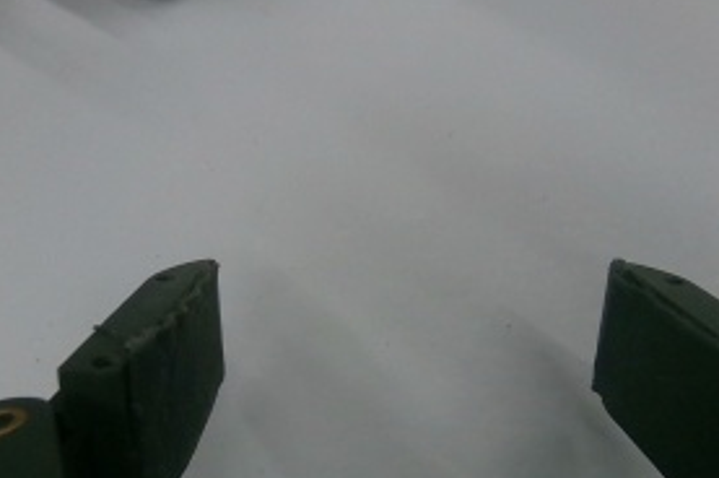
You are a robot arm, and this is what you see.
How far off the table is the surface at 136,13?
It's 0.0 centimeters up.
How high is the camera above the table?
The camera is at 11.2 centimeters.
